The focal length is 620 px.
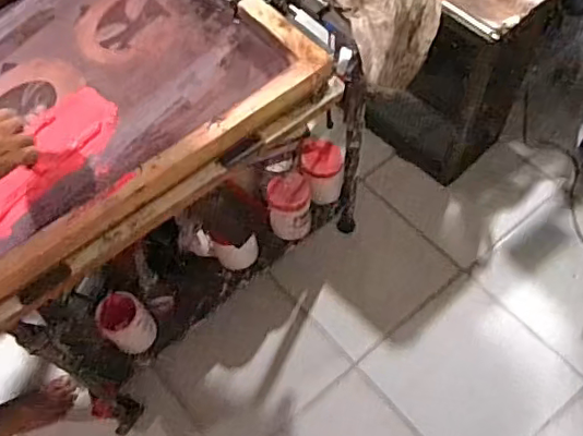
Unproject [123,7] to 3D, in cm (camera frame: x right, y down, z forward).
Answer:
(-31.3, -39.3, 116.1)

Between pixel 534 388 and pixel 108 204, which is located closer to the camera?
pixel 108 204

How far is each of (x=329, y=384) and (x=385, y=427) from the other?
0.569 feet

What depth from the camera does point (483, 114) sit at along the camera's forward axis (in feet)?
5.330

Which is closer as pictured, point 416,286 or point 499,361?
point 499,361

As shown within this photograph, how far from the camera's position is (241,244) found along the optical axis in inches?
58.69

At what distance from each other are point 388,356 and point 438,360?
12.7 centimetres

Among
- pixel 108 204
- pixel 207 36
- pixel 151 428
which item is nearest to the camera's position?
pixel 108 204

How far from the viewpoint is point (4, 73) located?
1.110 metres

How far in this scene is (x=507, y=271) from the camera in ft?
5.585

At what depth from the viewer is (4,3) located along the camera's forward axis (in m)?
1.205

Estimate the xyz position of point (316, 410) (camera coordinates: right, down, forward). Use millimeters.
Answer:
(61, 481, 1519)

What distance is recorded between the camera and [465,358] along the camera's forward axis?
61.91 inches

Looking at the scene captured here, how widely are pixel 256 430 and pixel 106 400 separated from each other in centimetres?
37.8

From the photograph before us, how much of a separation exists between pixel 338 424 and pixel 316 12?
3.122 ft

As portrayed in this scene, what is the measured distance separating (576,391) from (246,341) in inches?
32.32

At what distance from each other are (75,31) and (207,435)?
0.984m

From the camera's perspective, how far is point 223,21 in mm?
1120

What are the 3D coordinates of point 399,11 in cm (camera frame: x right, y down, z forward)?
(18.9, -36.4, 111.4)

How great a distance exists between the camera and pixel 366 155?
1941 millimetres

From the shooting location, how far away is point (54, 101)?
1074 mm

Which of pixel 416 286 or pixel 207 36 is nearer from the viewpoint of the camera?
pixel 207 36

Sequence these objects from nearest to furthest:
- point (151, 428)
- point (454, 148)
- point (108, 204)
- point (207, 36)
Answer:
point (108, 204)
point (207, 36)
point (151, 428)
point (454, 148)
